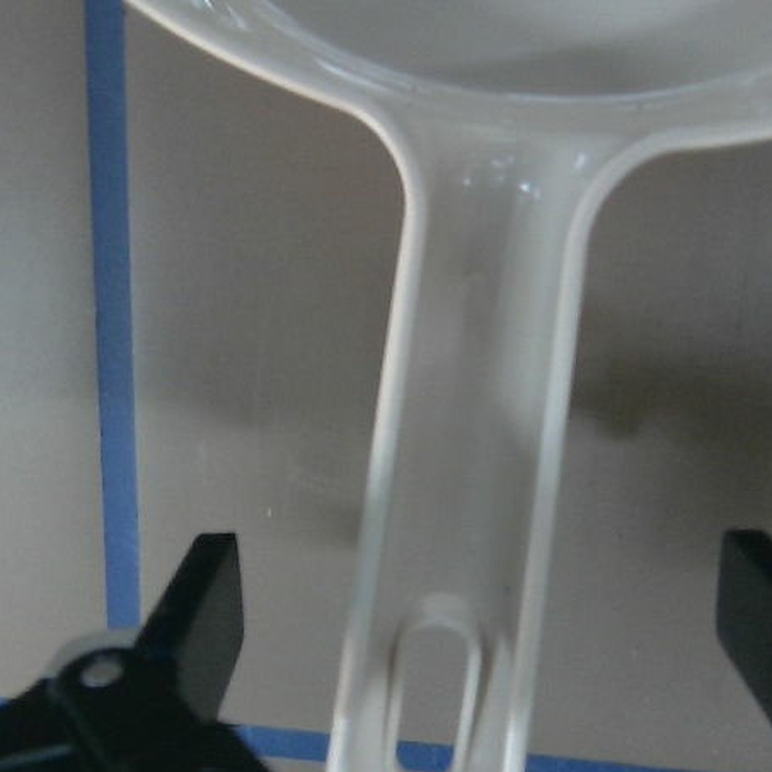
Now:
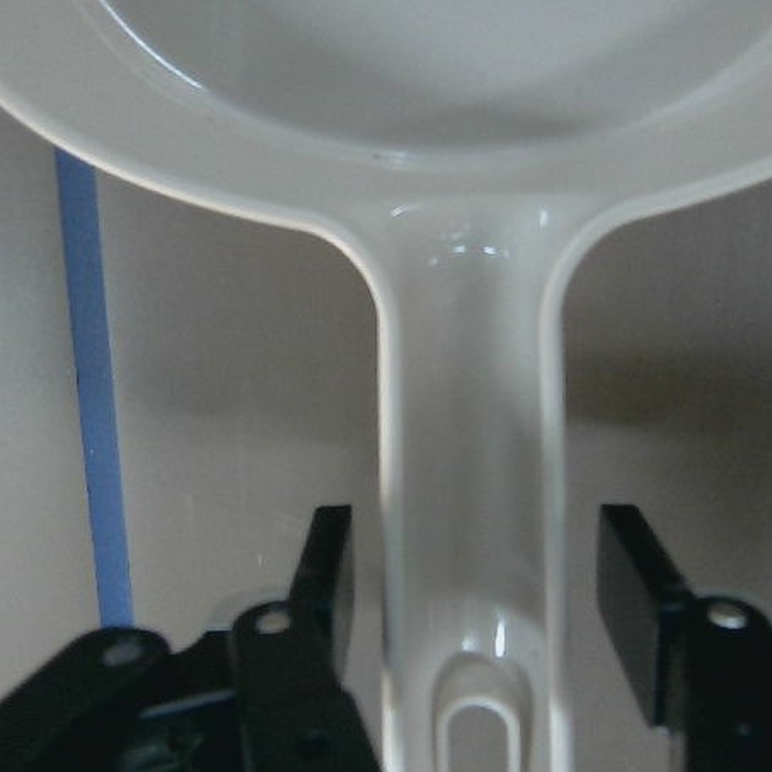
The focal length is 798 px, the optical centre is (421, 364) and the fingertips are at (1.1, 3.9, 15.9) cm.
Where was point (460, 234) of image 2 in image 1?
[500, 161]
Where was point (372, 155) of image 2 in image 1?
[421, 83]
